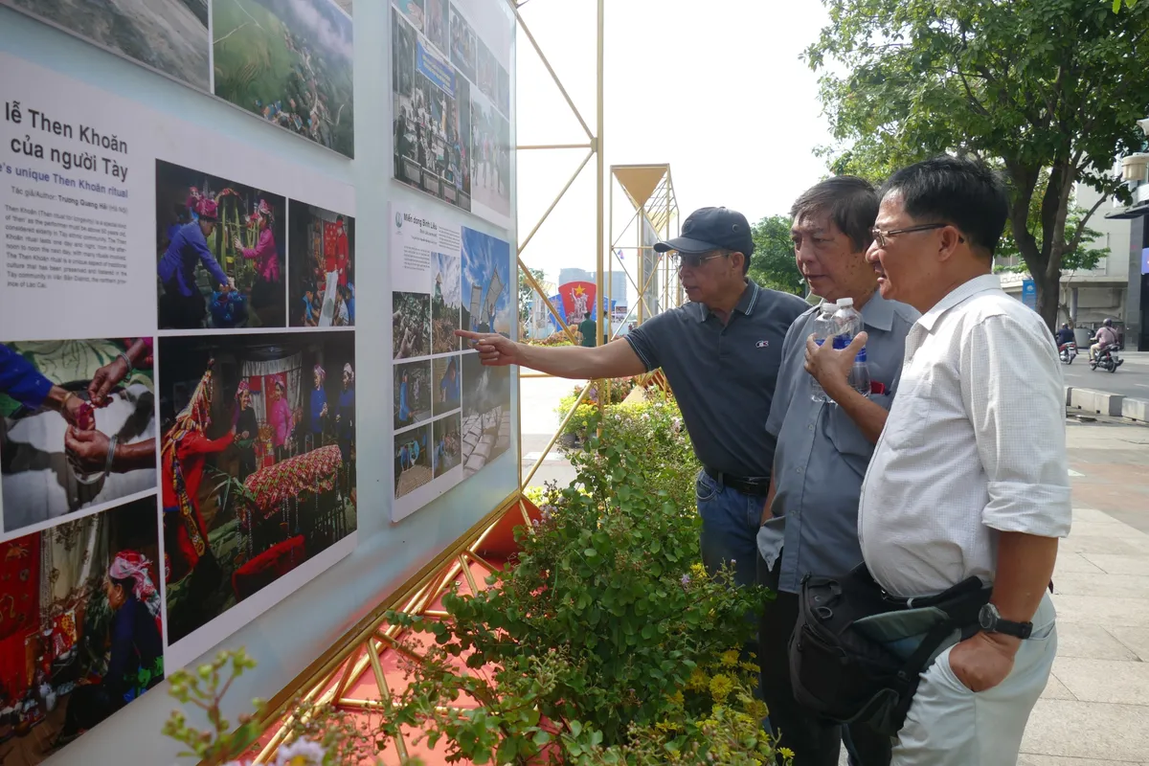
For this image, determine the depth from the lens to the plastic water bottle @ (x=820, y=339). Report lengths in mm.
1946 mm

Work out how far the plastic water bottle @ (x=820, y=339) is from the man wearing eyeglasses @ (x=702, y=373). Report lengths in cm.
47.1 cm

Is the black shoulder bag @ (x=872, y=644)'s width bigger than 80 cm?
No

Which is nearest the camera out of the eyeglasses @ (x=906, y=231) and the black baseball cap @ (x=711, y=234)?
The eyeglasses

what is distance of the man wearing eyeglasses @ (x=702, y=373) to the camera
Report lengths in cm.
238.2 cm

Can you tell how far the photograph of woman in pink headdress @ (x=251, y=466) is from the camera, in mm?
1354 mm

